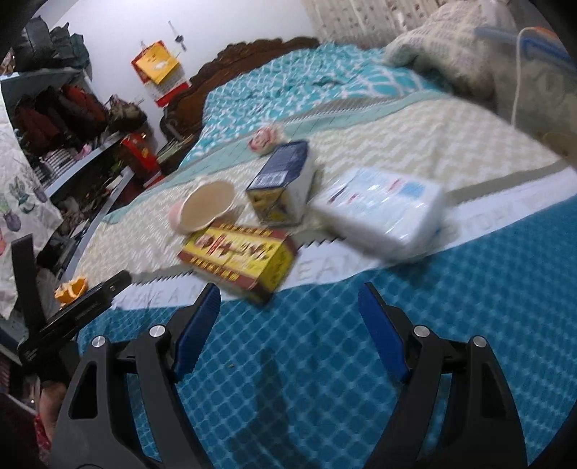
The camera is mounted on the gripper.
The image puts point 215,241 at a depth of 22 centimetres.
Out of point 133,172 and point 344,176, the one further from the camera is point 133,172.
The distance from the camera to point 190,66 is 157 centimetres.
In this image, the depth of point 467,179 is roughly 17 centimetres.
